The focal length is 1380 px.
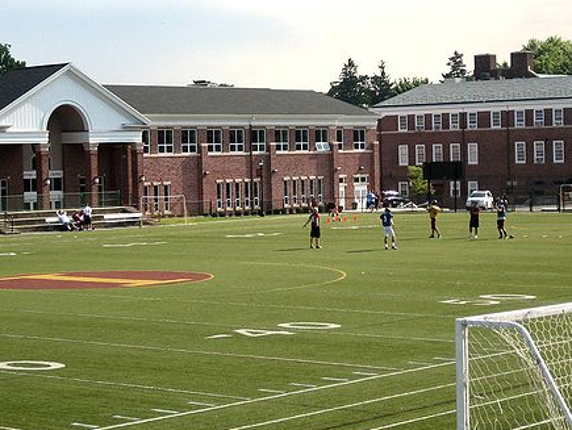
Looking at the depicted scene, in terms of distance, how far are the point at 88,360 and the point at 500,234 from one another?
128ft

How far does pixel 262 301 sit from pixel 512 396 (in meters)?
15.8

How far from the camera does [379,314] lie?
31.6 metres

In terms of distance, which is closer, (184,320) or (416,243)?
(184,320)

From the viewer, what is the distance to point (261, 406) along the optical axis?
20.3m

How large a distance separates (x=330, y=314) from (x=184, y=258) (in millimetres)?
21900

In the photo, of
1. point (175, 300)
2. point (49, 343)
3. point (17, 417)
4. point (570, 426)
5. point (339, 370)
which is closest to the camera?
point (570, 426)

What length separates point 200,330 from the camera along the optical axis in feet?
96.9

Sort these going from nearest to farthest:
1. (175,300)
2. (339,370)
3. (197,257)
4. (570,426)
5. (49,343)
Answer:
(570,426) < (339,370) < (49,343) < (175,300) < (197,257)

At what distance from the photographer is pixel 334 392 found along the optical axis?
70.1 ft

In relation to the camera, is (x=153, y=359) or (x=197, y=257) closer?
(x=153, y=359)

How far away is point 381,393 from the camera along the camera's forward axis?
69.2ft

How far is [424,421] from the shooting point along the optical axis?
1876cm

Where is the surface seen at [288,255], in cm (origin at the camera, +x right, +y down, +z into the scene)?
(10, 155, 5242)

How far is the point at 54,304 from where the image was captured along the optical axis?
35.6 m

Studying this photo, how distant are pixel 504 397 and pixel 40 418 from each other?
667 centimetres

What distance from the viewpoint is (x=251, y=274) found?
144 feet

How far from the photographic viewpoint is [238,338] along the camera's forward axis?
1103 inches

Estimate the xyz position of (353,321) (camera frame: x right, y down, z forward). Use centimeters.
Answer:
(148, 235, 3049)

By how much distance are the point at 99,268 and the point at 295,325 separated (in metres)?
19.5

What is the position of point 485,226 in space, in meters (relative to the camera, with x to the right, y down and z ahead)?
(10.51, 0.62, 72.50)

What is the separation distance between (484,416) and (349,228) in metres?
56.2

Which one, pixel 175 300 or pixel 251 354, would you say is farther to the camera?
pixel 175 300
